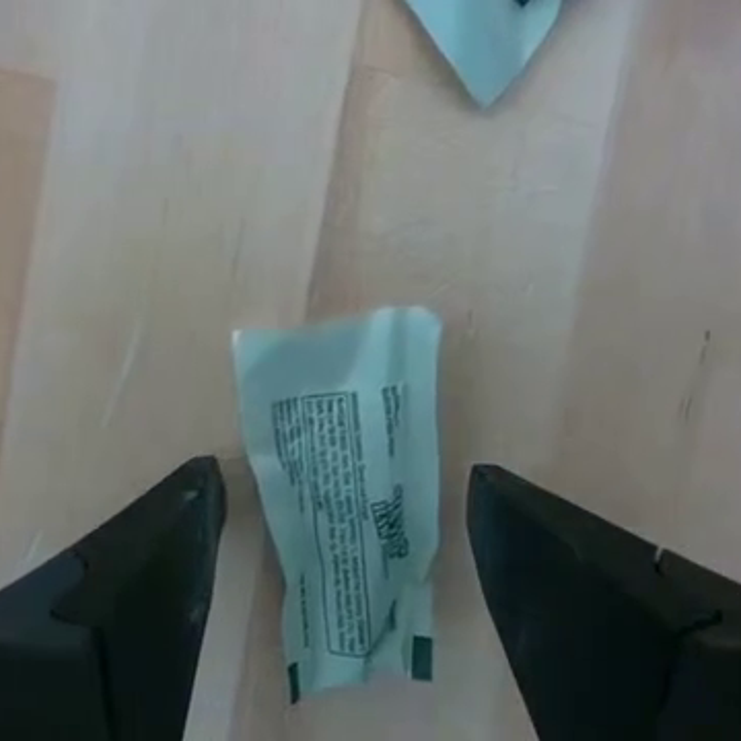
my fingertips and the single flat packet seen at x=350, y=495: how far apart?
That's about 0.016 m.
